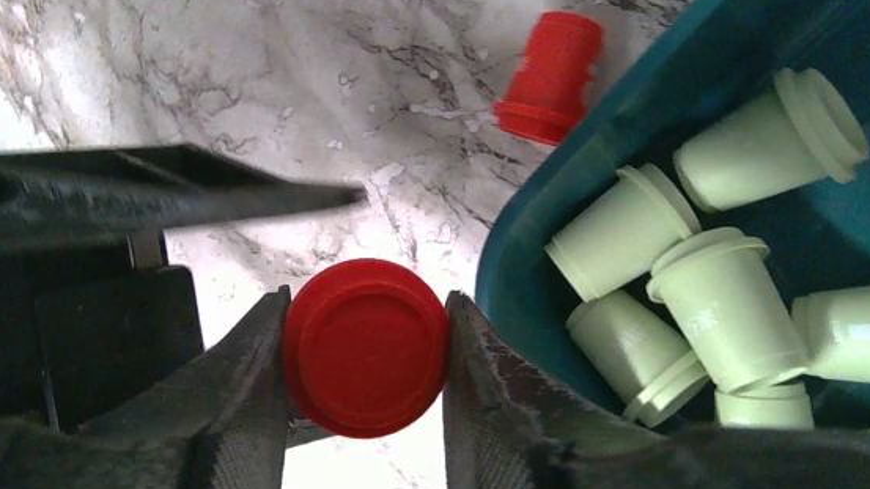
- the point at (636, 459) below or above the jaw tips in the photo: below
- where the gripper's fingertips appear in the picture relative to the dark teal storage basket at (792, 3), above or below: below
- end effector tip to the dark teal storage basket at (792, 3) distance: 6 inches
